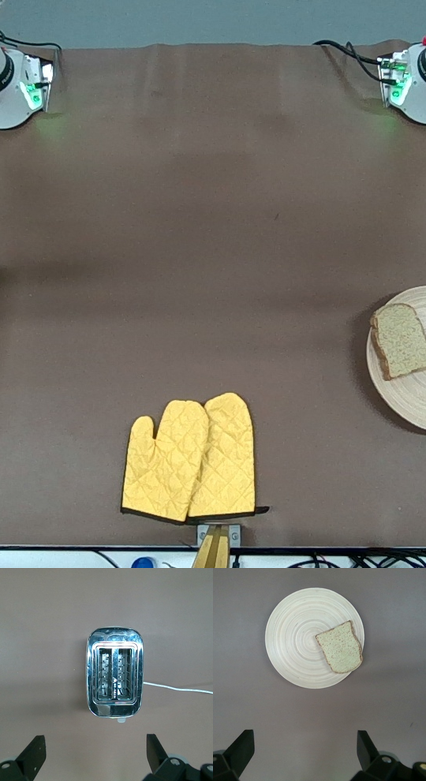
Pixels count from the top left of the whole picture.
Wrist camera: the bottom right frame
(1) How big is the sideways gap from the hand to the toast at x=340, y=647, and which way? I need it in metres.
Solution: 0.082 to the right
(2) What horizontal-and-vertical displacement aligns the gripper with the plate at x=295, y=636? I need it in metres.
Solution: 0.060 to the left, 0.147 up
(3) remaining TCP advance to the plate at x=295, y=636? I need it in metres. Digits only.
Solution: 0.413
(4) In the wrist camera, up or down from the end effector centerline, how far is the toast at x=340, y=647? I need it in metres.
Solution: 0.112 up
